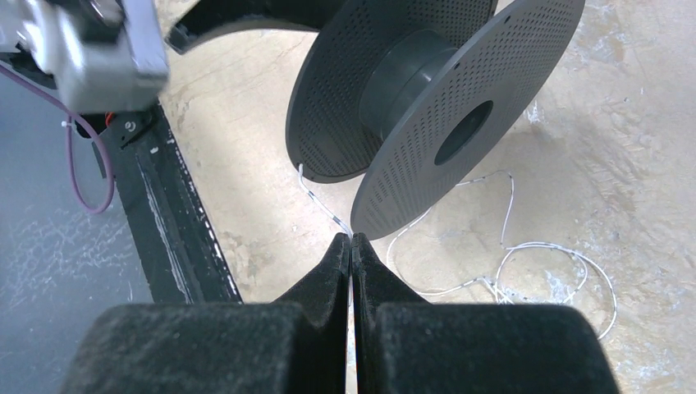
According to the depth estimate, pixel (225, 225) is 42 cm from the camera.
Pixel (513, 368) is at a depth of 3 cm.
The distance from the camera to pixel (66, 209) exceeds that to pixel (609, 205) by 23 cm.
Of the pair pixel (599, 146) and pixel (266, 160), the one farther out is pixel (266, 160).
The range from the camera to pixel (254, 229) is 41 cm.
